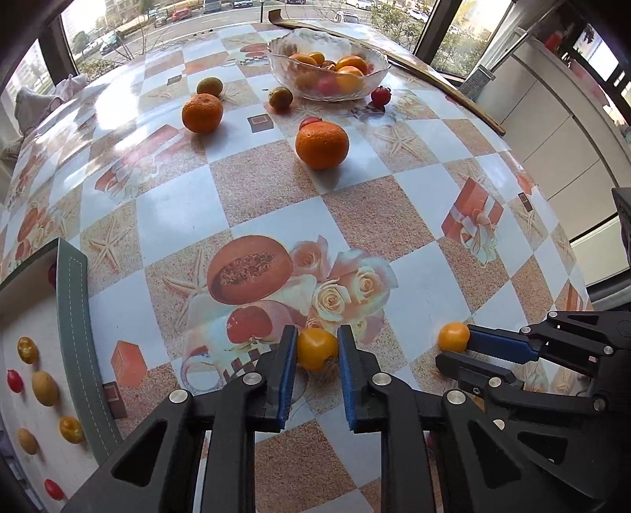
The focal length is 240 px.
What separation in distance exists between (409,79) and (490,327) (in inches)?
13.19

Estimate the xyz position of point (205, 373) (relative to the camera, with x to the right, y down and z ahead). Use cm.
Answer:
(-6.5, 6.0, 12.0)

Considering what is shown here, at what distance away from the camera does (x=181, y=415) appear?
57 mm

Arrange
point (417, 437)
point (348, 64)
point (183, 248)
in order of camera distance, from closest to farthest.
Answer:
point (417, 437) < point (183, 248) < point (348, 64)

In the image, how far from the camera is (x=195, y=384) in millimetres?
116

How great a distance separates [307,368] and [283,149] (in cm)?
15.8

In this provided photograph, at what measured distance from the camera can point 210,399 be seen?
0.234 ft

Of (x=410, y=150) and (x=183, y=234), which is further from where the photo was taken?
(x=410, y=150)

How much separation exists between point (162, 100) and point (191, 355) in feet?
0.89

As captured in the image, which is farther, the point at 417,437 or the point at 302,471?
the point at 302,471

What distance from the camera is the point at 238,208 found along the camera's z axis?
153mm

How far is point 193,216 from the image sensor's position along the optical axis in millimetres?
148

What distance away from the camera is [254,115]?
18.5 cm

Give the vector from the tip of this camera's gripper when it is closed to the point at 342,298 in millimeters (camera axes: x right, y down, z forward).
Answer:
(15, -18, 14)

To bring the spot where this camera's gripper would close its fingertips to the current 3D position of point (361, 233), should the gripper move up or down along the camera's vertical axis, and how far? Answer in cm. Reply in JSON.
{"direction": "up", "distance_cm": 5.9}

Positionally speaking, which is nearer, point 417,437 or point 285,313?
point 417,437

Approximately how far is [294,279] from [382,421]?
0.10 m

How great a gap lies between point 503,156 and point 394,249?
0.819 feet

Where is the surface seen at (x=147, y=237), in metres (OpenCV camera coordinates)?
(-0.119, -0.022, 0.138)

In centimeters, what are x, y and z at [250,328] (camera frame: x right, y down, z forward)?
(-3.9, 3.3, 13.2)

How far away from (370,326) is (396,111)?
228mm

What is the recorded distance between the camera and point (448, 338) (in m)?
0.13

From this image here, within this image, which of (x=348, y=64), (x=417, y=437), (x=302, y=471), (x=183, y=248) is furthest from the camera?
(x=348, y=64)

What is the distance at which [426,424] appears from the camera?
6.4 centimetres

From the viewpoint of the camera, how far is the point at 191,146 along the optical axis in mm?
166

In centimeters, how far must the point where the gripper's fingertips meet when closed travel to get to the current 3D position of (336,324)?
1.5

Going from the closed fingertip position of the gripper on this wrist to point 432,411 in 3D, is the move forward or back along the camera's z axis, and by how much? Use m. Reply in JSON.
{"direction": "back", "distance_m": 0.065}
